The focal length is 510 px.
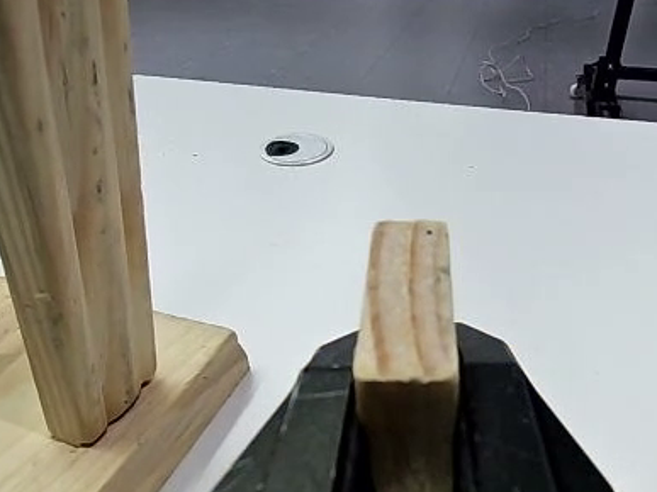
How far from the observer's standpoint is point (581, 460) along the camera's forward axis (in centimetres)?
5.6

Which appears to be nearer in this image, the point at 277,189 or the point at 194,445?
the point at 194,445

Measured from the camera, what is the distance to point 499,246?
0.282m

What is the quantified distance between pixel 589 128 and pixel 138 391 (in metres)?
0.355

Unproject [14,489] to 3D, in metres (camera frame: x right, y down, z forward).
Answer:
(-0.100, 0.078, 0.172)

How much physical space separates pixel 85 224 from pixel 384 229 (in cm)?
9.7

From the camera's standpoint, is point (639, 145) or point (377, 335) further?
point (639, 145)

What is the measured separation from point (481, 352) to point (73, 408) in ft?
0.488

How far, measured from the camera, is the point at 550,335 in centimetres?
22.6

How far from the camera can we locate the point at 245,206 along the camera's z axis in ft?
1.101

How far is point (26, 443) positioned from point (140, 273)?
2.81 inches

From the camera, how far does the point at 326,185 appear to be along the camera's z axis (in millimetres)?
347

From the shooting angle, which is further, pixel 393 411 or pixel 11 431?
pixel 11 431

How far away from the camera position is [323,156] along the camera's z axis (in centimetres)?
37.8

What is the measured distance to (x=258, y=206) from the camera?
13.17 inches

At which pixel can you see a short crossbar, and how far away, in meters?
(408, 391), 0.062 meters

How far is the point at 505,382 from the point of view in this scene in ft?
0.223

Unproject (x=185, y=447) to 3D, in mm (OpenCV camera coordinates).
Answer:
(-54, 77, 198)
